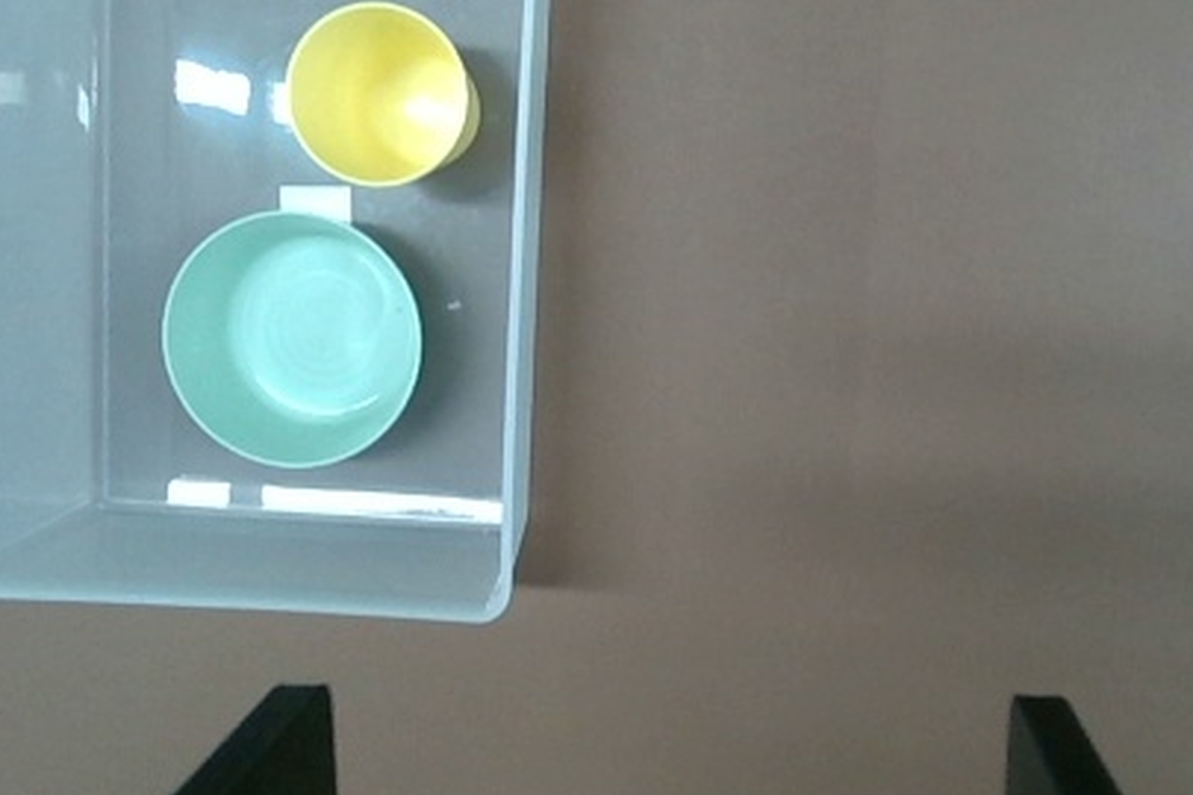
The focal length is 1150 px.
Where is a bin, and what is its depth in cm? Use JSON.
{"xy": [16, 198], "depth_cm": 50.9}
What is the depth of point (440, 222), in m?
0.570
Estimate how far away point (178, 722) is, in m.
0.590
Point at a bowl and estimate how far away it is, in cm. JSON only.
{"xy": [290, 343], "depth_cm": 57.1}
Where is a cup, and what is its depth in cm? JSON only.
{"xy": [375, 95], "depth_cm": 52.8}
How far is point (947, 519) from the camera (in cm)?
59.0
